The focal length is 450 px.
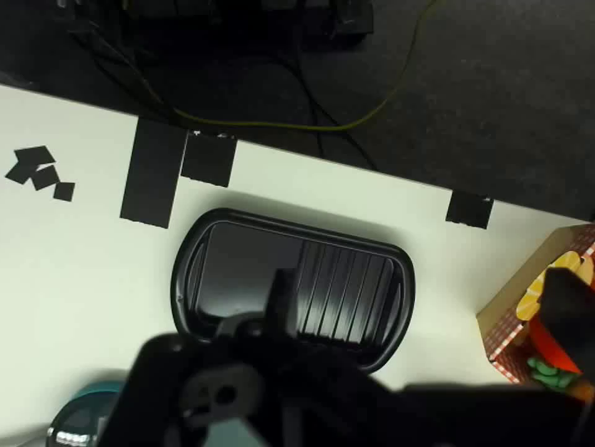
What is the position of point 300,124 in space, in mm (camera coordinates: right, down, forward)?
(9, -261, 1205)

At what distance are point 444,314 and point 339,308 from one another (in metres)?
0.125

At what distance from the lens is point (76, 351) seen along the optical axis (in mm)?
518

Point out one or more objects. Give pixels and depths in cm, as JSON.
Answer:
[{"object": "dark floor", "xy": [550, 112], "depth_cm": 119.8}]

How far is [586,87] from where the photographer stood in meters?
1.186

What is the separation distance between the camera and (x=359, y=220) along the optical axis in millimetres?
497

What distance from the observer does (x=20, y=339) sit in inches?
20.22

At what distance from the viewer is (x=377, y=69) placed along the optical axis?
117.3cm

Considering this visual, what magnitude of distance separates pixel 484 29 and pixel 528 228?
33.87 inches

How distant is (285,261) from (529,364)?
10.81 inches

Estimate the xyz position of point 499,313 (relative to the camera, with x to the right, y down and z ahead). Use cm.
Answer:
(21.7, 9.7, 47.6)

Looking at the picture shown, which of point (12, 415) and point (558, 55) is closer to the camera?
point (12, 415)

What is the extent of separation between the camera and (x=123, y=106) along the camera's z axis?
120.1 centimetres

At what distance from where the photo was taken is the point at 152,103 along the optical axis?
1.202 metres

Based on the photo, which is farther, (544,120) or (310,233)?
(544,120)

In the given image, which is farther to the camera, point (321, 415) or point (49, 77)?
point (49, 77)

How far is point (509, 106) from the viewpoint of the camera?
47.01 inches

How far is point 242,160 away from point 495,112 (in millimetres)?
958
